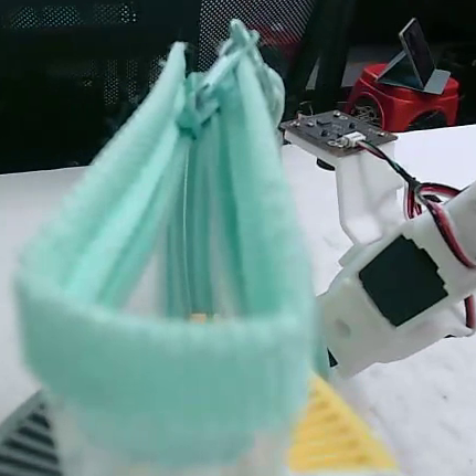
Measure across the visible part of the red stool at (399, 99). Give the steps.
Actual size ≈ 32.2 cm
Endpoints: (351, 90), (456, 111)
Size in the image = sqrt((456 - 351)^2 + (111 - 90)^2) = 107 px
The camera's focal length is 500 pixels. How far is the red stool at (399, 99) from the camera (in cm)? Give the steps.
Distance = focal length * actual size / size in the image = 500 * 32.2 / 107 = 150.5 cm
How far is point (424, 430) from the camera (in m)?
0.279
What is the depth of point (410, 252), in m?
0.195
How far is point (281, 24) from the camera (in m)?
0.595
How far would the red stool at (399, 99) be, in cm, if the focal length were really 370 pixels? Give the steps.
Distance = focal length * actual size / size in the image = 370 * 32.2 / 107 = 111.3 cm
